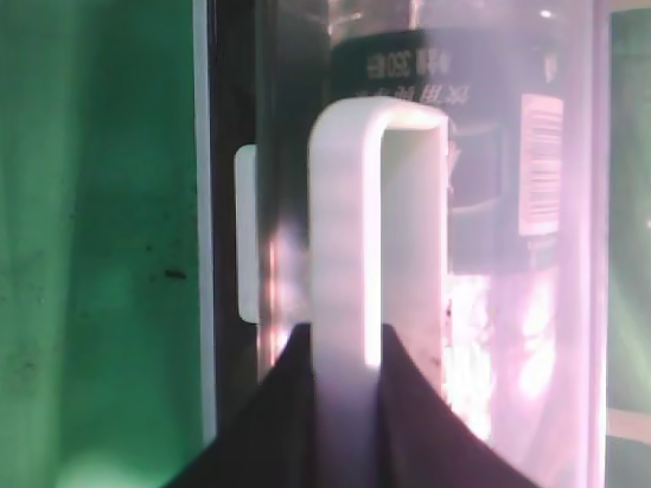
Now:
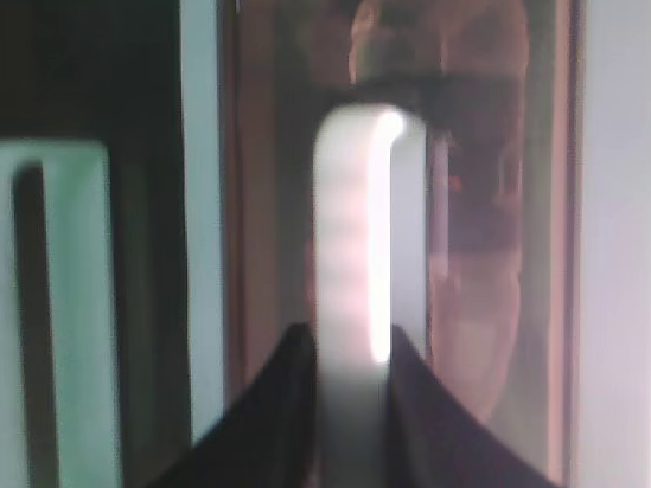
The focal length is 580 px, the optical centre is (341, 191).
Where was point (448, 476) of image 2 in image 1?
on the gripper
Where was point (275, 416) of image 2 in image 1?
on the gripper
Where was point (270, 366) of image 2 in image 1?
on the gripper
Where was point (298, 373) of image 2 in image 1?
on the gripper
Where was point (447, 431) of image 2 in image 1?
on the gripper
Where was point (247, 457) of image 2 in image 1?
on the gripper
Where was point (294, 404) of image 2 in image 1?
on the gripper
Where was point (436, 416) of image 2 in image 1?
on the gripper
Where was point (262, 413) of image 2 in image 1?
on the gripper
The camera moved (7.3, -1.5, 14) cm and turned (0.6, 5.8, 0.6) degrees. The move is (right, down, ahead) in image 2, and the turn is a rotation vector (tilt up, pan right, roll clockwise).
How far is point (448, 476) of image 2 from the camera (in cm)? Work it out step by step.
Match in image 1: it moves with the camera, so can't triangulate
Depth by eye ~ 6.8 cm
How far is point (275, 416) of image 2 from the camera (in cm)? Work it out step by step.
Match in image 1: it moves with the camera, so can't triangulate
Depth by eye ~ 8.1 cm
